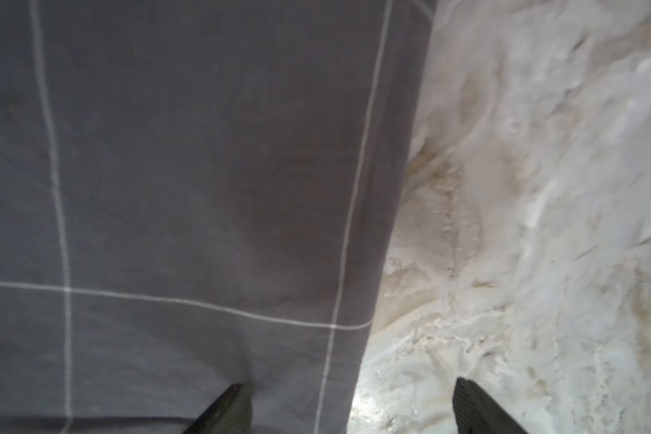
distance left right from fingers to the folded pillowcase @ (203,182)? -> Measured left/right from the fingertips, the folded pillowcase @ (203,182) sits 1.9 in left.
